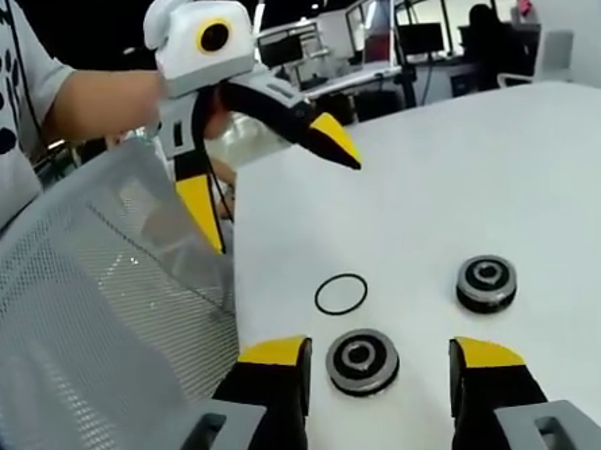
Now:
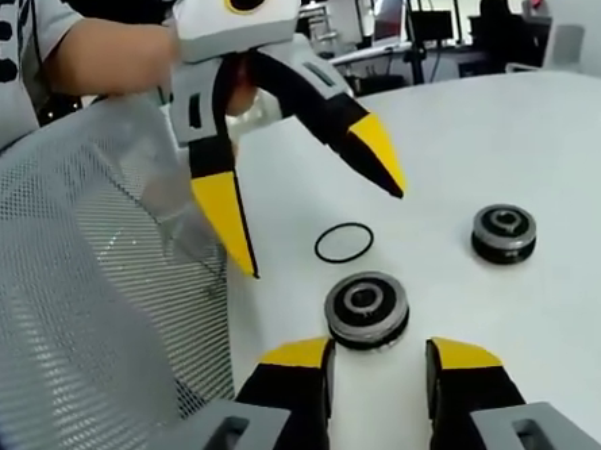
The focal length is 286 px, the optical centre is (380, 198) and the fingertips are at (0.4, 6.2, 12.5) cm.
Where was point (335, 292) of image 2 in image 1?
[334, 348]
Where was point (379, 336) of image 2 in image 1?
[375, 386]
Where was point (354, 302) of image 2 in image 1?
[351, 358]
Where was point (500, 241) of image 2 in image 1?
[482, 295]
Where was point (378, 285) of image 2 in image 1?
[371, 343]
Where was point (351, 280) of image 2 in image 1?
[348, 337]
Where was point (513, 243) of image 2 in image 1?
[495, 296]
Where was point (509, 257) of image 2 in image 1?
[492, 306]
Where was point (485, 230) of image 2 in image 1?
[468, 284]
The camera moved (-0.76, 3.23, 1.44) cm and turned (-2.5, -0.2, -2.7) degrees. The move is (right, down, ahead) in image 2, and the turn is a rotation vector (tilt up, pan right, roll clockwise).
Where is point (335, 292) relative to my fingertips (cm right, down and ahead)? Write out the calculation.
In image 1: (334, 348)
Lens distortion: too large to triangulate
Depth: about 14.2 cm
Right of the camera: about -2.3 cm
Down from the camera: about 4.9 cm
From the fingertips = (right, down, depth) - fingertips = (-2.3, 4.9, 14.2) - (0.4, 6.2, 12.5) = (-2.7, -1.3, 1.7) cm
Would the fingertips close on that exact spot? no
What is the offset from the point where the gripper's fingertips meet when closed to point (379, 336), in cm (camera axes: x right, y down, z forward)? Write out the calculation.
In image 1: (375, 386)
Lens distortion: too large to triangulate
Depth: about 12.0 cm
Right of the camera: about 0.0 cm
Down from the camera: about 6.3 cm
From the fingertips = (right, down, depth) - fingertips = (0.0, 6.3, 12.0) - (0.4, 6.2, 12.5) = (-0.4, 0.1, -0.5) cm
Would the fingertips close on that exact spot? yes
